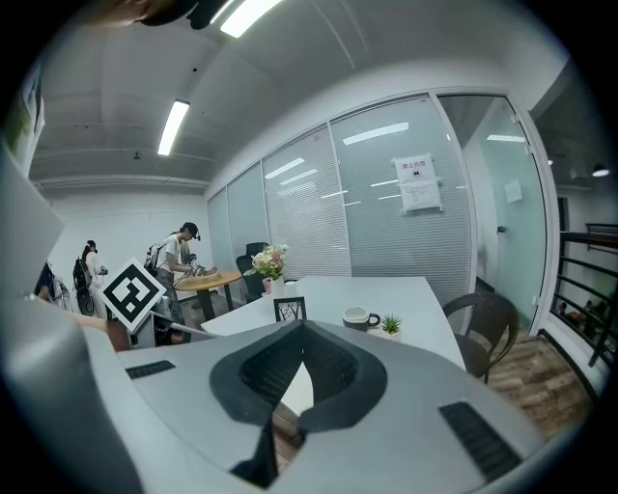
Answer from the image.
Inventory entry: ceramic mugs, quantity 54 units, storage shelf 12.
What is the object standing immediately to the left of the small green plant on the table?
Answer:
It is a mug with a dark handle.
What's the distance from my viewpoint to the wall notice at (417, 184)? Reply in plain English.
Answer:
It's roughly 0.96 m from the lens.
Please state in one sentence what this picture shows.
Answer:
The picture is a fisheye view, taken from a gripper, of an office-like room with a white table, glass partitions and people working in the background.
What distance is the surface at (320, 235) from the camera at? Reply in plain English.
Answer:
The depth is 1.50 m.
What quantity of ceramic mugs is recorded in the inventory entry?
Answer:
54 units
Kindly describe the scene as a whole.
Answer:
A gripper with dark jaws occupies the foreground, facing a white table that holds a vase of flowers, a mug and a small plant. Frosted glass partitions with blinds run along the room behind the table, and a dark chair stands to the right. On the left, people wearing dark caps are visible, one of them leaning over a wooden table.
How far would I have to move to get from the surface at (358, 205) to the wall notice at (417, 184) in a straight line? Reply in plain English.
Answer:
About 0.53 m apart.
